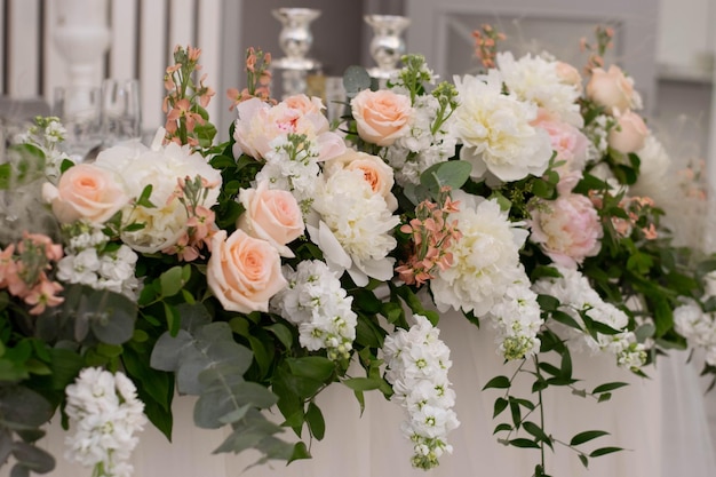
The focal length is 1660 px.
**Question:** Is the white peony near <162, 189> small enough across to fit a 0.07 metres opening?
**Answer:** no

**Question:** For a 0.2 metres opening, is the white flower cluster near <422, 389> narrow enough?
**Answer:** yes

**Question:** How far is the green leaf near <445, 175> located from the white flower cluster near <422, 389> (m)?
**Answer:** 0.29 metres

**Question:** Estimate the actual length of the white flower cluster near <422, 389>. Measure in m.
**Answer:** 0.16 metres

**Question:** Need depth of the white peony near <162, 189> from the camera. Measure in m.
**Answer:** 1.72 metres

